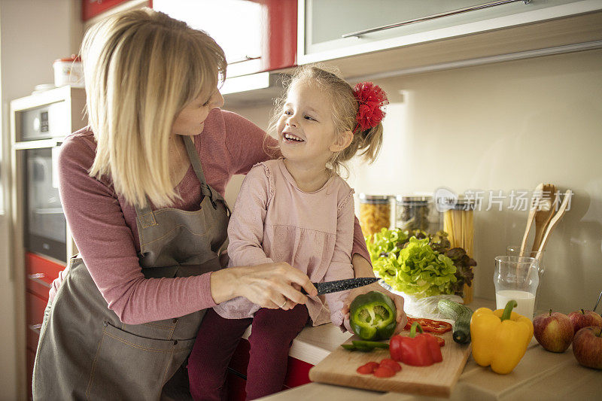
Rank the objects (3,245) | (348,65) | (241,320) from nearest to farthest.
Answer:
(241,320) < (348,65) < (3,245)

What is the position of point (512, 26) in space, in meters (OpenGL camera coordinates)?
(0.42, 0.35, -0.98)

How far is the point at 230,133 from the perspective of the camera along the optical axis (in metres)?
1.25

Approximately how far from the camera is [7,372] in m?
2.39

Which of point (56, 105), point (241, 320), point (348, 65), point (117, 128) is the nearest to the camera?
point (117, 128)

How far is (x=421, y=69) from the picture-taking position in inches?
57.1

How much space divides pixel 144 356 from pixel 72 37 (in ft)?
6.84

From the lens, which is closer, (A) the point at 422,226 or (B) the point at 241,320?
(B) the point at 241,320

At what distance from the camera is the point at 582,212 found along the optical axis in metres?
1.23

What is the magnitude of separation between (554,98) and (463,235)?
43cm

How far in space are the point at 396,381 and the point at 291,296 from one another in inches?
9.5

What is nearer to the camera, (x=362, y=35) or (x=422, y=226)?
(x=362, y=35)

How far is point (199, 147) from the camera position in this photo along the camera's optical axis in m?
1.17

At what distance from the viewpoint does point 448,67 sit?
1.39 meters

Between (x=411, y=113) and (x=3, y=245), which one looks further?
(x=3, y=245)

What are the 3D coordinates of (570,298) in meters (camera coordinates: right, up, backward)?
(0.70, -0.25, -1.26)

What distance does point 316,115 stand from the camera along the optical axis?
1120 mm

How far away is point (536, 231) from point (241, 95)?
1.03 meters

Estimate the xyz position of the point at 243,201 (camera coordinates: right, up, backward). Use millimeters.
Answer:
(-131, -2, -1107)

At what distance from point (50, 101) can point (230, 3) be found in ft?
3.04

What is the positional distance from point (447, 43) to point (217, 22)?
0.86m

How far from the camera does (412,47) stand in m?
1.16

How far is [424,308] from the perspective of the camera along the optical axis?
124 cm
